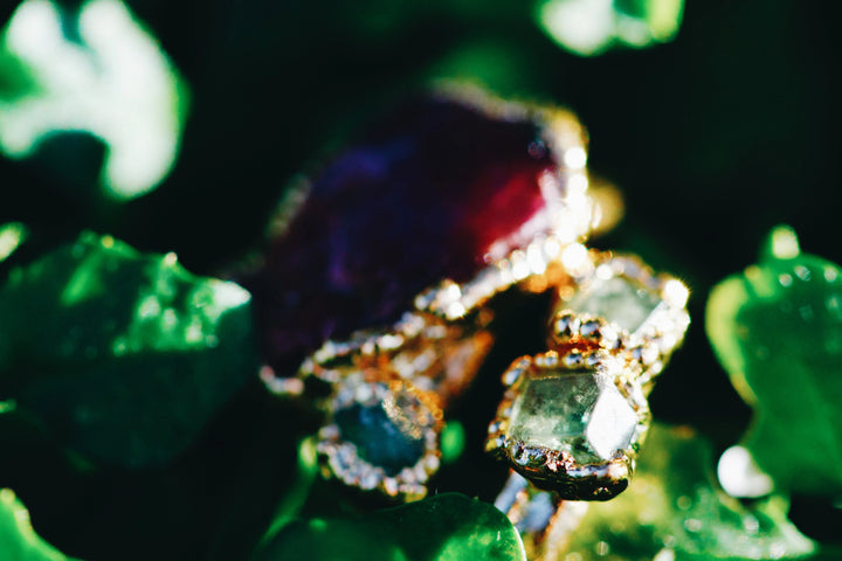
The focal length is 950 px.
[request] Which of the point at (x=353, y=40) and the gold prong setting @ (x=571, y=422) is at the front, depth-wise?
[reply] the gold prong setting @ (x=571, y=422)
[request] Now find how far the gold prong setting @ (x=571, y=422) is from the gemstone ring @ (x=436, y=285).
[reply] 0.015 m
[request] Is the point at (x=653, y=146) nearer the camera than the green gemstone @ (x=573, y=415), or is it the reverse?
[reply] the green gemstone @ (x=573, y=415)
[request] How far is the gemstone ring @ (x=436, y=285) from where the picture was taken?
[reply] 0.063 m
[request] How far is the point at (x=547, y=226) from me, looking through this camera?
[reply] 0.066 m
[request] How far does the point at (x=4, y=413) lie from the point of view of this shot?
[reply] 0.059 m
